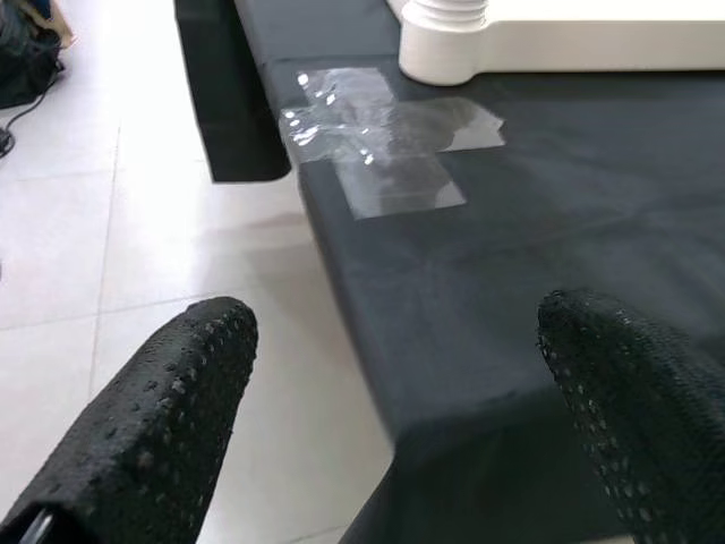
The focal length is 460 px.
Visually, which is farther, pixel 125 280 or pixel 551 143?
pixel 125 280

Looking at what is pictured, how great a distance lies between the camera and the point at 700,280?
204 mm

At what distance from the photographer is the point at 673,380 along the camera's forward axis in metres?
0.064

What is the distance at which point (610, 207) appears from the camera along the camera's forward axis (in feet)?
0.771

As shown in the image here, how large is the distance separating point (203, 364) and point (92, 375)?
0.968 m

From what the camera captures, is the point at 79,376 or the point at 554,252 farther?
the point at 79,376

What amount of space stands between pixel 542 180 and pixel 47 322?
3.473 feet

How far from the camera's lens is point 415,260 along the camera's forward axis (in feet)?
0.662

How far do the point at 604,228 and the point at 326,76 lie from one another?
0.196 m

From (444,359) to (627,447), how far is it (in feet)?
0.315

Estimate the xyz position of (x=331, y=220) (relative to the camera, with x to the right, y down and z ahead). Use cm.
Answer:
(-1.6, -2.2, 21.7)

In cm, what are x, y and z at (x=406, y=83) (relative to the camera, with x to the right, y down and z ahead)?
(2.7, -12.1, 30.5)

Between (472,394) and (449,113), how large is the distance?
7.44 inches

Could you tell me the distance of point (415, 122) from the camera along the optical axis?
0.274m

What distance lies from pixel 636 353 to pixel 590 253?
15.5 centimetres

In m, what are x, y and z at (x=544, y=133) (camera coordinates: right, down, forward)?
(0.108, -0.081, 0.278)

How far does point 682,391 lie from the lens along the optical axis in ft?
0.205

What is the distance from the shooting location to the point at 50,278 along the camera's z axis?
3.443ft

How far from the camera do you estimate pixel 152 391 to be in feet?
0.209

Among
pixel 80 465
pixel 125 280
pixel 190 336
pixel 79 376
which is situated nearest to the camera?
pixel 80 465

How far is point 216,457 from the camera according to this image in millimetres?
77

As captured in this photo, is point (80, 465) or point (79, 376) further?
point (79, 376)

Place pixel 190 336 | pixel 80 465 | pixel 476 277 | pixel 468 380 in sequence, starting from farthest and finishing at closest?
pixel 476 277 → pixel 468 380 → pixel 190 336 → pixel 80 465
